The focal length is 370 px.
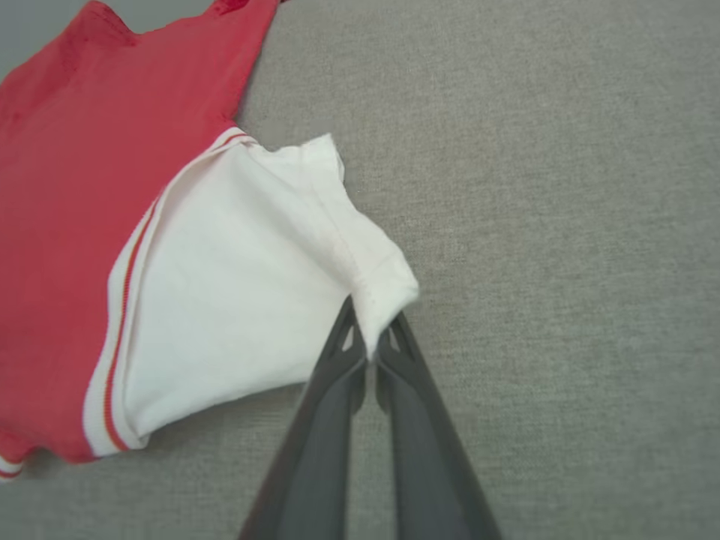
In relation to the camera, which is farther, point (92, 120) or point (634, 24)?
point (92, 120)

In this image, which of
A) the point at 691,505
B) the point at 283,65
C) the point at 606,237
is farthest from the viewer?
the point at 283,65

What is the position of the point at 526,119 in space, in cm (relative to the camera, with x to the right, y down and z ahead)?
(7.9, -7.1, 17.2)

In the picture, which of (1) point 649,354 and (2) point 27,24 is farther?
(2) point 27,24

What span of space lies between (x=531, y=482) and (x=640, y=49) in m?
0.206

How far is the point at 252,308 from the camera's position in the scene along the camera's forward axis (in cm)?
14.6

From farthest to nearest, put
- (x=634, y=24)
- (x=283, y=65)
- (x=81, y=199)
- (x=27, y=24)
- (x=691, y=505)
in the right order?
(x=27, y=24), (x=283, y=65), (x=81, y=199), (x=634, y=24), (x=691, y=505)

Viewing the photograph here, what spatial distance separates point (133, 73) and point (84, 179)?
0.350 feet

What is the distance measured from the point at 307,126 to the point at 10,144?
24.8cm

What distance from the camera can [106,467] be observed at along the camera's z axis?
150 millimetres

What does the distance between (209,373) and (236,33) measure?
0.253 m

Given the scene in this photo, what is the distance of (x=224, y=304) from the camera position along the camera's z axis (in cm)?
15.0

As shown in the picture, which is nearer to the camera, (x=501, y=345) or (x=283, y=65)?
(x=501, y=345)

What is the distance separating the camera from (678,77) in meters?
0.165

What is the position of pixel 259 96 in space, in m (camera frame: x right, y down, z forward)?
(-0.063, -0.110, 0.231)

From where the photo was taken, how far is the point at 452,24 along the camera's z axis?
22.0 centimetres

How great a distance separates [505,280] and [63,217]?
0.810ft

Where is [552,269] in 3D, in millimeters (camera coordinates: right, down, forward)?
(73, 0, 139)

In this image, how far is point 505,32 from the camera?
20.5 centimetres

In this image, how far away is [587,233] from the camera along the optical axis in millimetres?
142

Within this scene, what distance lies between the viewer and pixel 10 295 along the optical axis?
0.632 ft

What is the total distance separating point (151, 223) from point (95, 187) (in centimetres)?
8.0

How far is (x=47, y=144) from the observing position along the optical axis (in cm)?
25.4
